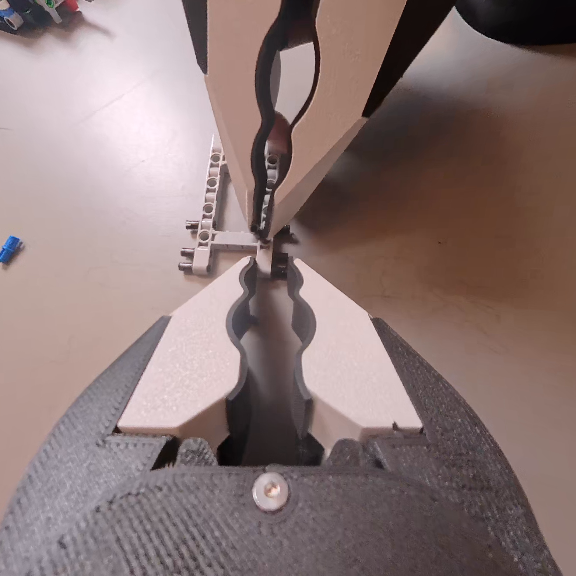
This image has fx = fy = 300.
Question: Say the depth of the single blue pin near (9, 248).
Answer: 0.15 meters.

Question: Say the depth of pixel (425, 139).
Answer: 0.18 meters.

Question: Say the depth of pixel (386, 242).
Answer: 0.16 meters.

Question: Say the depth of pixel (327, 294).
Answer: 0.11 meters.

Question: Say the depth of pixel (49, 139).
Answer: 0.18 meters.

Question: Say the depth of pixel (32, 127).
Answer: 0.18 meters.

